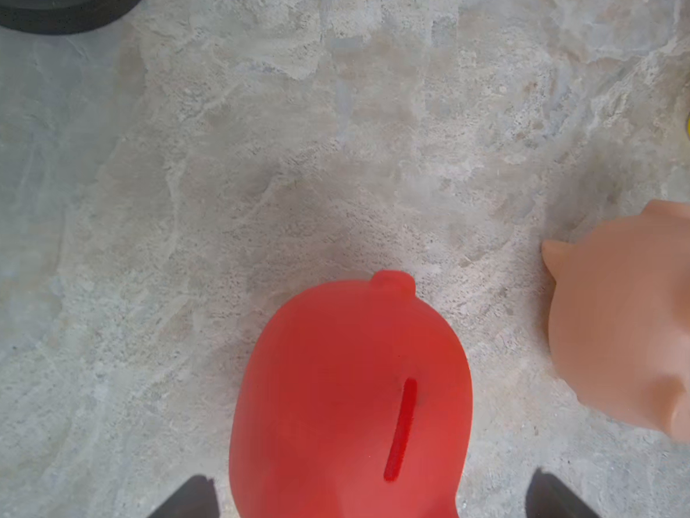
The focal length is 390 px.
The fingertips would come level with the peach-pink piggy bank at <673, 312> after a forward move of four inches.
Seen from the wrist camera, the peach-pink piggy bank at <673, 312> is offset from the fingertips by five inches right.
